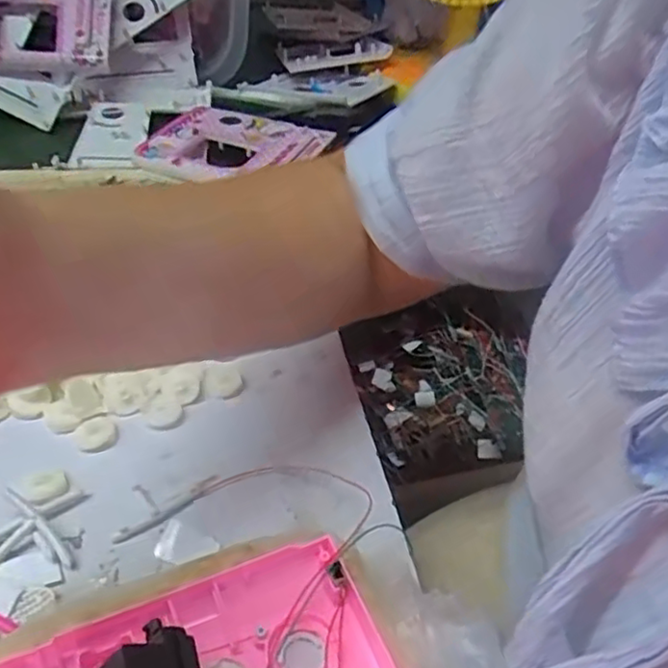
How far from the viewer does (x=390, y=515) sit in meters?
0.365

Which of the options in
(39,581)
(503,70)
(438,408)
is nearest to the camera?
(503,70)

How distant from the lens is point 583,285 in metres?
0.269

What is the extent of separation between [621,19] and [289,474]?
266 mm

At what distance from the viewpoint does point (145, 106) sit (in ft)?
2.145

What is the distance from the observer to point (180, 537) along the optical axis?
13.46 inches

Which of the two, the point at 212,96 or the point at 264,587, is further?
the point at 212,96

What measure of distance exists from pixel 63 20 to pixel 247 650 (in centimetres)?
63.2

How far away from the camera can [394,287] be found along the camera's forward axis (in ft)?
1.192

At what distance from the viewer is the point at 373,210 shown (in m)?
0.331

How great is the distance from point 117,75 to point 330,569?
566 millimetres

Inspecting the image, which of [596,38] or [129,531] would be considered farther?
[129,531]

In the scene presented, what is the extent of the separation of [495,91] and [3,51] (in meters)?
0.528

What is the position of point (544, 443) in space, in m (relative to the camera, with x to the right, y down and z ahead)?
(0.093, 0.048, 0.295)

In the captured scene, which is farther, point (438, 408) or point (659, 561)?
point (438, 408)

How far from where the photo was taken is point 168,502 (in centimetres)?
35.5

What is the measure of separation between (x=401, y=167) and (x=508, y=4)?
8.1 centimetres

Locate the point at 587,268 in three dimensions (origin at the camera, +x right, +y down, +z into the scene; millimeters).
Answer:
(101, -26, 266)

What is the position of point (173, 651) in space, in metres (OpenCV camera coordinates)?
(-0.057, 0.113, 0.238)

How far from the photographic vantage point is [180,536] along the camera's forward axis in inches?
13.46

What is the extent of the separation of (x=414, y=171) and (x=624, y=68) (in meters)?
0.091

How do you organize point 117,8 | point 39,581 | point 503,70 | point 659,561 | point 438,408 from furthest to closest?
point 438,408 → point 117,8 → point 39,581 → point 503,70 → point 659,561

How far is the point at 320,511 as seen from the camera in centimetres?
36.4
